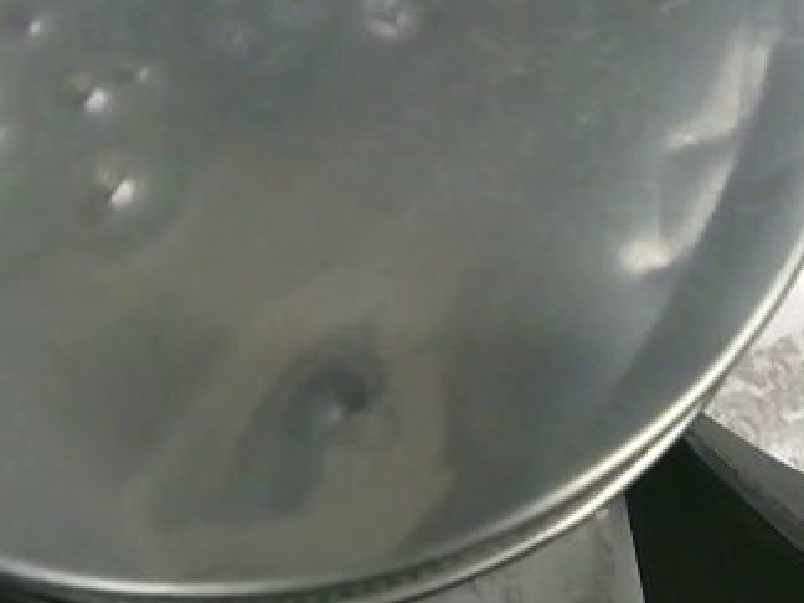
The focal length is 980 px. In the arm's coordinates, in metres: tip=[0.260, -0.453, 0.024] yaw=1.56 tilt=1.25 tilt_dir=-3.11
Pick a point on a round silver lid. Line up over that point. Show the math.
Round silver lid: at (212, 117)
Going straight down, the gripper lands at: (360, 415)
Gap right in the image ≈ 0.004 m
Gap up in the image ≈ -0.005 m, ignoring height (the point only appears above the landing spot because of the viewpoint)
Image right, in the arm's axes = (cos(yaw), sin(yaw)) = (cos(1.56), sin(1.56)) = (0.011, 1.000)
Image up, in the arm's axes = (-sin(yaw), cos(yaw)) = (-1.000, 0.011)
Move = gap right · image right + gap up · image up = 0.004 · (0.011, 1.000) + (-0.005) · (-1.000, 0.011) = (0.005, 0.004) m
Goal = tip + move = (0.260, -0.453) + (0.005, 0.004) = (0.265, -0.449) m
Distance to move = √(0.005² + 0.004²) = 0.006 m
Already lined up (within 0.02 m)? 0.006 < 0.02, so yes
